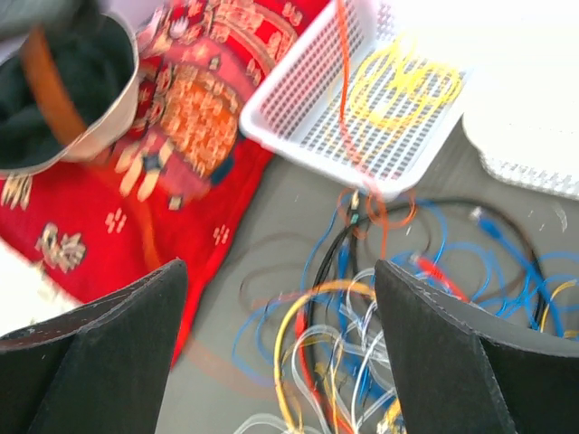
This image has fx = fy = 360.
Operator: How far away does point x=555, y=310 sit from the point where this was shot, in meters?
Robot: Approximately 0.383 m.
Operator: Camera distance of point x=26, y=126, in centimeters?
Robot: I'd say 42.7 cm.
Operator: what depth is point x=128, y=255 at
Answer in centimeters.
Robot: It's roughly 44.6 cm from the lens.
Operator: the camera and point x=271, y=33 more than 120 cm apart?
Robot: nope
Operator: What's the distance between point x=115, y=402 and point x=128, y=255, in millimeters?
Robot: Roughly 395 mm.
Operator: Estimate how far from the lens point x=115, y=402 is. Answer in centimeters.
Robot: The camera is 8.5 cm from point x=115, y=402.
